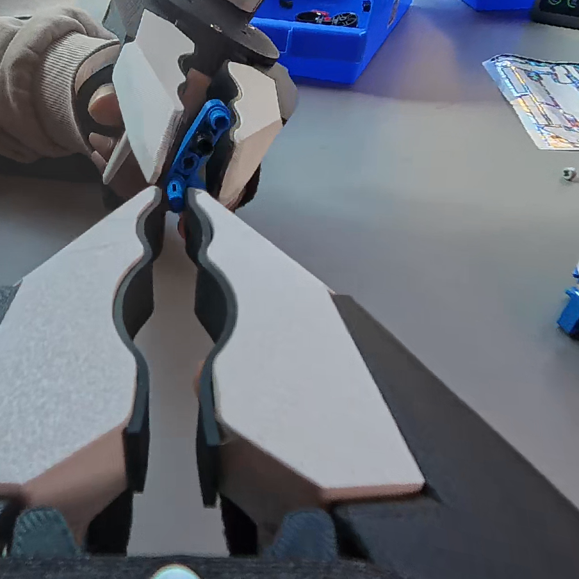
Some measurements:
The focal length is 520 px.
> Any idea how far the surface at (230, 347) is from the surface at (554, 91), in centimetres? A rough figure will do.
48 centimetres
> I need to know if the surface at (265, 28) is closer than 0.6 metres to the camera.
yes
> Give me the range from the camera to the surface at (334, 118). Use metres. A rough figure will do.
0.42 metres
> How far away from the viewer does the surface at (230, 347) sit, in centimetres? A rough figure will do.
8 centimetres
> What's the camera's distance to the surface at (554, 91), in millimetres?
473 millimetres
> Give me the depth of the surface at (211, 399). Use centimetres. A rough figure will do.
8 centimetres
